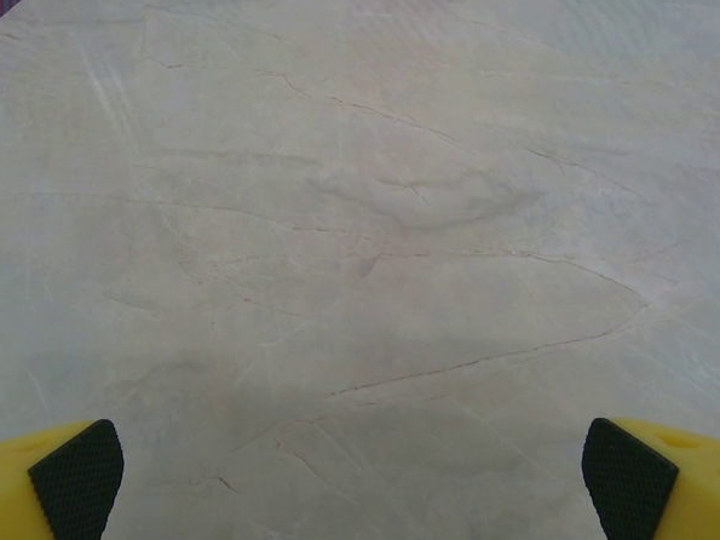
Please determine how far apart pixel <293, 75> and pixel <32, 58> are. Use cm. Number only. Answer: 16.1
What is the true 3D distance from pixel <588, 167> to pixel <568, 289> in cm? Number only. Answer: 7.4
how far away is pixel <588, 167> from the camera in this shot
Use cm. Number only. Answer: 22.0
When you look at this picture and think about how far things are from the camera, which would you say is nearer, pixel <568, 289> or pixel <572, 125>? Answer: pixel <568, 289>
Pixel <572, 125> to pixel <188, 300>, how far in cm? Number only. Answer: 20.1
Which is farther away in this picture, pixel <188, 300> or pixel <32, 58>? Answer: pixel <32, 58>
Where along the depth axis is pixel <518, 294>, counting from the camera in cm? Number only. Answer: 17.7
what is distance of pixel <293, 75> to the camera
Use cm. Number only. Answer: 26.5
